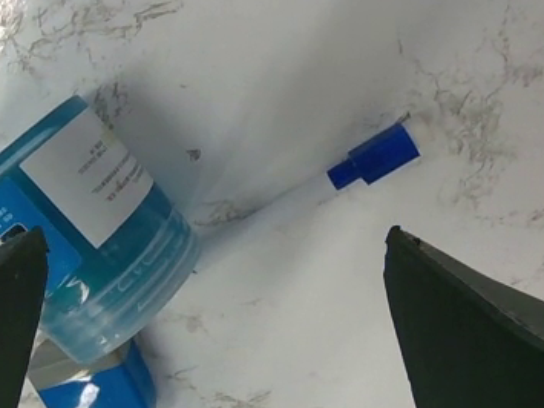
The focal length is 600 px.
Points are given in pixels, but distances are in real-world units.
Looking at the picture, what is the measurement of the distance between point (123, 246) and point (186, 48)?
8.0cm

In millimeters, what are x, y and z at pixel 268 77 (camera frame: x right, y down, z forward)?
(-1, -48, 225)

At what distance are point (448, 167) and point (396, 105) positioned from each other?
0.033 metres

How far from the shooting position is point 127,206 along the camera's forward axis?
19.1 cm

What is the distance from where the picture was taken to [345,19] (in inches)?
8.59

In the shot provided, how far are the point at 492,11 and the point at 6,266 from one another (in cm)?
18.6

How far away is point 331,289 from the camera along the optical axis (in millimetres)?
259

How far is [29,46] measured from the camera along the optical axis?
21.9 cm

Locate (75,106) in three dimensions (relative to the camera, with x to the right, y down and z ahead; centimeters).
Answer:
(-6.5, -3.2, 19.3)

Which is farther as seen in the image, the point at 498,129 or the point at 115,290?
the point at 498,129

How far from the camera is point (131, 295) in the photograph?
0.626 ft

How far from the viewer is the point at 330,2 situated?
0.216 m

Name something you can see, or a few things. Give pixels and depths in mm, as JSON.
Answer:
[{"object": "blue tub", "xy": [88, 218], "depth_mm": 182}, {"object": "blue-capped white marker", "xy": [347, 177], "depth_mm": 230}]

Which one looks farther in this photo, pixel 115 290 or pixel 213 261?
pixel 213 261

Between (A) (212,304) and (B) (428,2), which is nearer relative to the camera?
(B) (428,2)

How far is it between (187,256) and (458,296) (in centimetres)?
11.6

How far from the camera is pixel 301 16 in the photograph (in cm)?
21.7

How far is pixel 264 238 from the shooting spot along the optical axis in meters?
0.250
